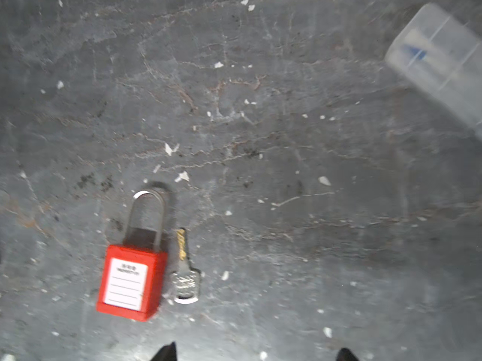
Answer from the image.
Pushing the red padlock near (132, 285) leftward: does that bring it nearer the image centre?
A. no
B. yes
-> A. no
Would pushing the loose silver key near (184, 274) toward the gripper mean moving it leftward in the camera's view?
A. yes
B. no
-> B. no
